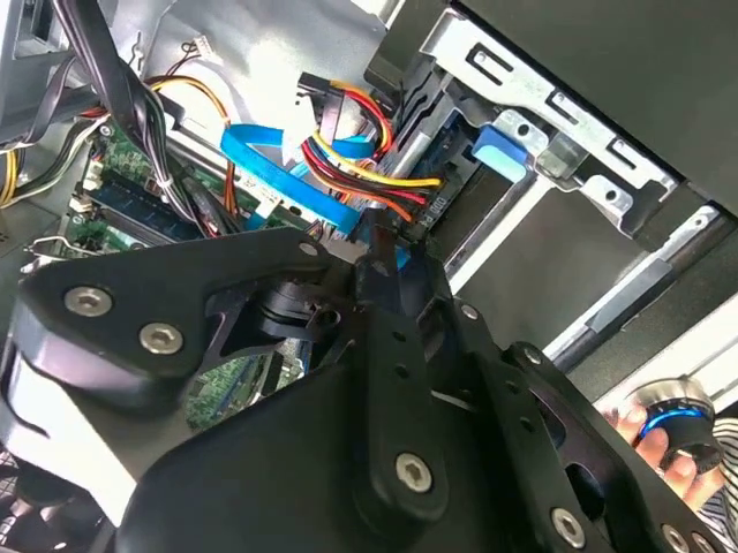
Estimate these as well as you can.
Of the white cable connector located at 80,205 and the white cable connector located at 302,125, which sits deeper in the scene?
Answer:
The white cable connector located at 80,205.
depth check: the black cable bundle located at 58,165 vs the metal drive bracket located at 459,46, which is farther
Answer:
The black cable bundle.
